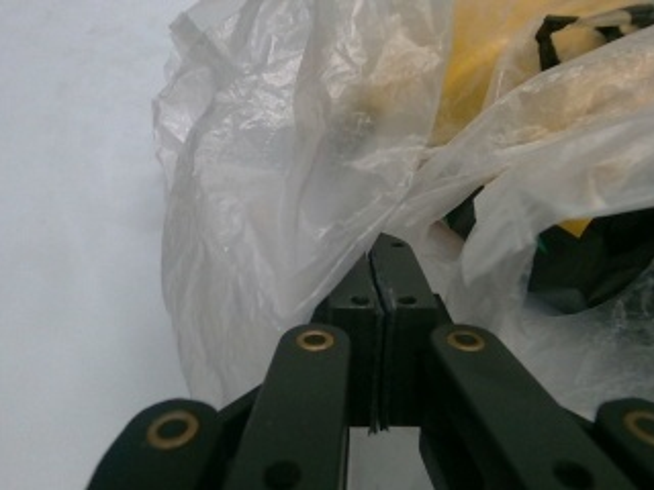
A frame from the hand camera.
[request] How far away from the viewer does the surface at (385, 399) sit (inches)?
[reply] around 3.2 in
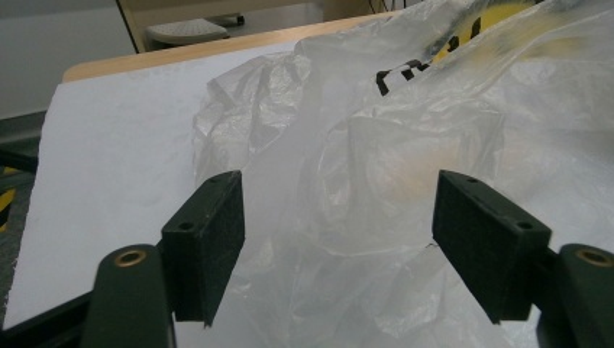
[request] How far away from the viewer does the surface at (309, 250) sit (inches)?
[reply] around 7.4 in
